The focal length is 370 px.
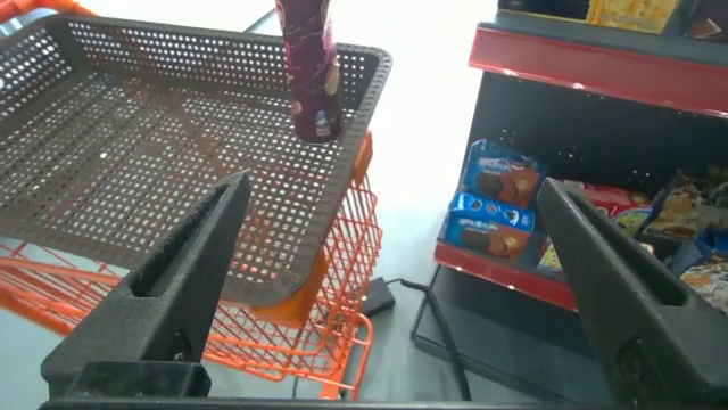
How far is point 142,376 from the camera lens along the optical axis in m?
0.06

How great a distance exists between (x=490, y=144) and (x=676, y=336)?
23.21 inches

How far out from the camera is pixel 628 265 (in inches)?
3.54

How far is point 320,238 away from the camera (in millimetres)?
286

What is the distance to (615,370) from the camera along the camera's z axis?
8.7 cm

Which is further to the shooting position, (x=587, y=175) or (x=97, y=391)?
(x=587, y=175)

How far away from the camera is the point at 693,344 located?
0.224 ft

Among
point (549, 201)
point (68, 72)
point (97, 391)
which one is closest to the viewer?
point (97, 391)

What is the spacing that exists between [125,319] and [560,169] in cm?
71.9

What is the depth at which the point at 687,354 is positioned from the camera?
0.07 m

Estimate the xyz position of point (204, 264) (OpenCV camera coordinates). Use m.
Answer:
(-0.041, 0.014, 0.095)

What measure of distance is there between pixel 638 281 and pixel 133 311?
109 mm

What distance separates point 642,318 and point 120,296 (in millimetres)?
110

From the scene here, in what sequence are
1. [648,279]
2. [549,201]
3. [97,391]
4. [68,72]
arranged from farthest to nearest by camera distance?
[68,72] → [549,201] → [648,279] → [97,391]

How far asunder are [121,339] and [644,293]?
4.21 inches

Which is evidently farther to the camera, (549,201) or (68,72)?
(68,72)

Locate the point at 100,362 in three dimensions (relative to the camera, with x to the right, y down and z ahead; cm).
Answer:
(-4.6, 2.7, 6.4)

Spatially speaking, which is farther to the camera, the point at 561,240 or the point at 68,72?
the point at 68,72

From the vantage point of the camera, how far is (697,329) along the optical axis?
0.07 metres

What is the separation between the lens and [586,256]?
0.10m

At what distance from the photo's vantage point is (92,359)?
66 millimetres

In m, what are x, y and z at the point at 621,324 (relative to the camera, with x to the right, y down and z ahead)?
(0.059, 0.026, 0.084)
